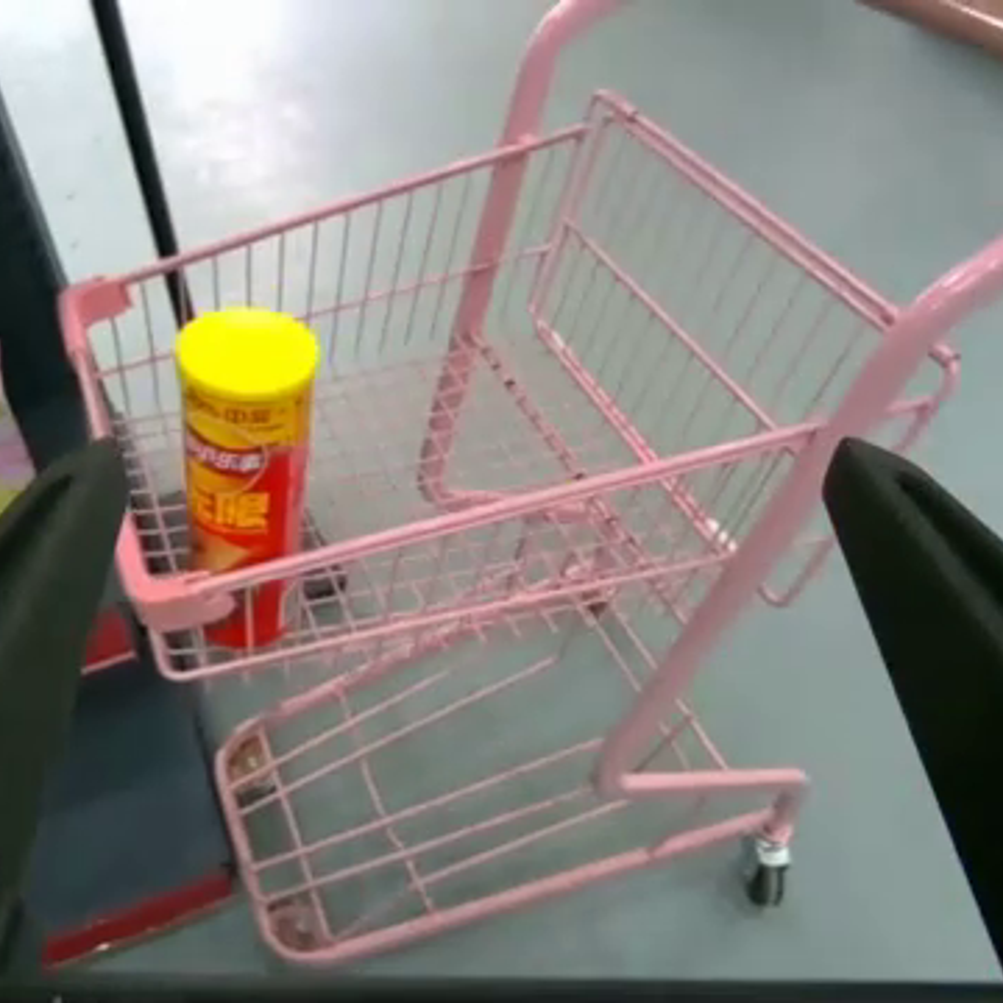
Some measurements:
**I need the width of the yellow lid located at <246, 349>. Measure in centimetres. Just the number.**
6.6

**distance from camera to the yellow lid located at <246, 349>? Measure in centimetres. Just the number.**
43.3

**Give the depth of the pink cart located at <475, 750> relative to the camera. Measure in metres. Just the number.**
1.145

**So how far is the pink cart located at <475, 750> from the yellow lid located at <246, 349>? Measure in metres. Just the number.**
0.828

